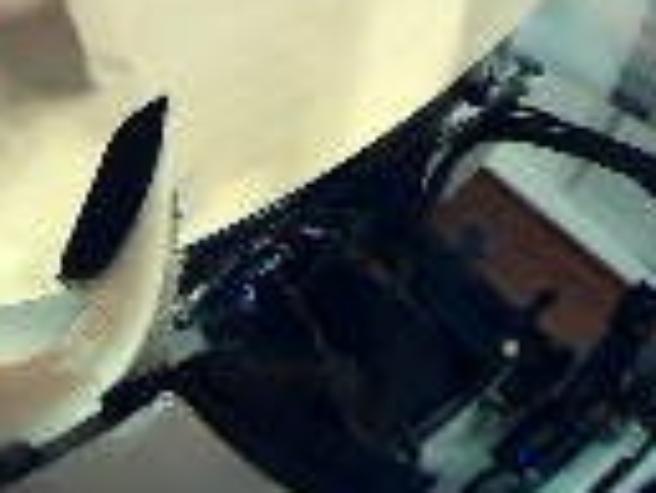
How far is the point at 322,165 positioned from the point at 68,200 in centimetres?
10.4

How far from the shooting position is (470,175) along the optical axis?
1.599m

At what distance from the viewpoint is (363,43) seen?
125mm

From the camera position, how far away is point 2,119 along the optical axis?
0.227ft

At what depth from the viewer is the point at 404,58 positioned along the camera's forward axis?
152 millimetres

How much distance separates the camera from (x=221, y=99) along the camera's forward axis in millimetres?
103

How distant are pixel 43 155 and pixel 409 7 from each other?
12.9cm

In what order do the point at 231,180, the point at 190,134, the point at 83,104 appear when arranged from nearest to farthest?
the point at 83,104 → the point at 190,134 → the point at 231,180

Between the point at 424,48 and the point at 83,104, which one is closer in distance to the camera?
the point at 83,104

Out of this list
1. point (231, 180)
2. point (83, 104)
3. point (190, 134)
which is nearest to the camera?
point (83, 104)

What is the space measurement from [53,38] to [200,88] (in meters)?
0.043

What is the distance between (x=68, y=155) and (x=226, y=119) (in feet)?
0.152

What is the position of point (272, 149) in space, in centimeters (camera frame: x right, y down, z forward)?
(-1.9, -3.3, 14.1)

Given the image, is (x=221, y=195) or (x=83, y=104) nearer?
(x=83, y=104)

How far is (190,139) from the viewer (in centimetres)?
11.1

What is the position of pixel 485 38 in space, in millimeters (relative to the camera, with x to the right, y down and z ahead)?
(93, -99, 201)

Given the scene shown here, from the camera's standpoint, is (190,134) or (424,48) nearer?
(190,134)

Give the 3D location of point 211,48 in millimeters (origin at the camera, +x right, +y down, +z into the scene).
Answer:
(-28, -46, 86)

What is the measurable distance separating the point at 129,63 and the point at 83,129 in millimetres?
23

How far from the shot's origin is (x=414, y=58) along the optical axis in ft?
0.518

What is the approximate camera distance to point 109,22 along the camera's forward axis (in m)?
0.063

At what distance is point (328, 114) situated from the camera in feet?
0.478
